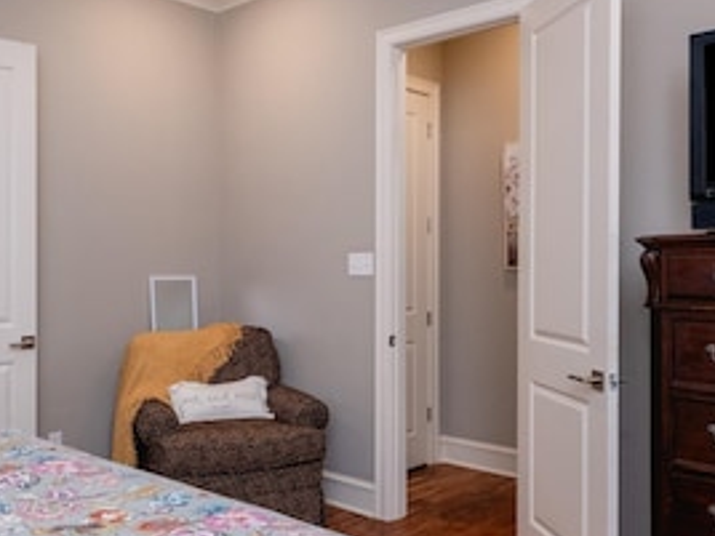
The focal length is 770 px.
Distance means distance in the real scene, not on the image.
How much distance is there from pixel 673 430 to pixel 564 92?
120 cm

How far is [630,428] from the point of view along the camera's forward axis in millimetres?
2924

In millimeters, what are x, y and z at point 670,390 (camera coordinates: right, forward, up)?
(910, 2386, -363)

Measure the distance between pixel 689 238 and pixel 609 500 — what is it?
875 millimetres

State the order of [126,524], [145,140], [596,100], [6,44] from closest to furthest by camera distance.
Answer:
[126,524]
[596,100]
[6,44]
[145,140]

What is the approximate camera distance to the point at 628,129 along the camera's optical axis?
9.58 ft

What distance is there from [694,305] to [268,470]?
1.85 metres

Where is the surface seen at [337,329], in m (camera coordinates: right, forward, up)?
(-0.11, 3.89, -0.31)

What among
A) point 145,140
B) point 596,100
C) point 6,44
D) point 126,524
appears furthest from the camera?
point 145,140

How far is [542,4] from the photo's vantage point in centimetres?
299

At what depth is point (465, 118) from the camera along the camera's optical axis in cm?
477

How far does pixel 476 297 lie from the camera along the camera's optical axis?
4.80 m

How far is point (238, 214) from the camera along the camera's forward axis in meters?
4.31

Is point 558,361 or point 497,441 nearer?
point 558,361

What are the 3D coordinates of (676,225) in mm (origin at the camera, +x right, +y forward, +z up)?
(1086, 2805, 146)

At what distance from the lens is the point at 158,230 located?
4089 mm

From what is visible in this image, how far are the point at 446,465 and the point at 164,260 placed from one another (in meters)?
2.14

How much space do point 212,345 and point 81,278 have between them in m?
0.74

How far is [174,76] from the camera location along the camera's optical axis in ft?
13.7

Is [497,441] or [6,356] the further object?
[497,441]

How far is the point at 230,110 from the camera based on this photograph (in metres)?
4.34

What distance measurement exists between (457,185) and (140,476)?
11.3 feet

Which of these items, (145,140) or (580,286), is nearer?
(580,286)
